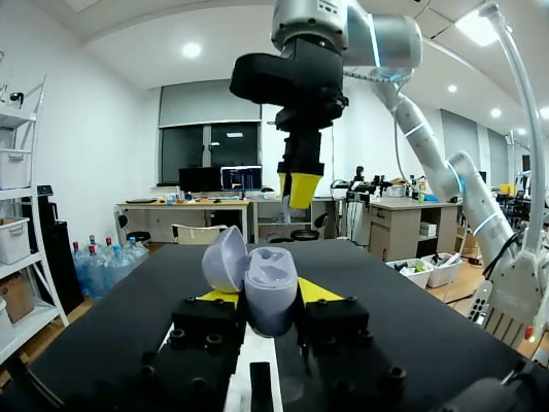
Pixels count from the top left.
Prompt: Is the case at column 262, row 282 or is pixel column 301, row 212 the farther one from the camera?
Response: pixel column 301, row 212

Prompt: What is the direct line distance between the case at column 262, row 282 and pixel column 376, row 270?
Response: Around 0.50 m, point to point.

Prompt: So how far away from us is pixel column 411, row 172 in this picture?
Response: Looks like 2.83 m.

